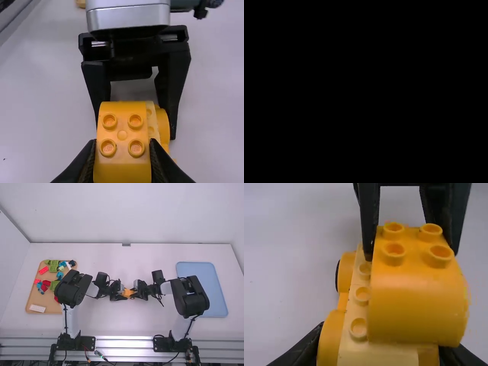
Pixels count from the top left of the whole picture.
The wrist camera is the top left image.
1. what depth is the curved block at (122, 146) at
8.7 cm
2. Would you say the spot at (225, 123) is behind the spot at (186, 84), depth-wise, from the camera's view?
no
3. which of the spot at (41, 57) and the spot at (109, 146) does the camera see from farther away
the spot at (41, 57)
4. What's the depth of the spot at (202, 86) in this frame?
19.3 cm
5. Which is closer to where the photo was taken from, the spot at (47, 7) or the spot at (88, 143)?
the spot at (88, 143)
6. Taking depth into account, what's the distance between the curved block at (122, 146) and the spot at (109, 146)?
0.8 cm
7. The spot at (186, 84) from the spot at (41, 57), distance?
23.7 cm
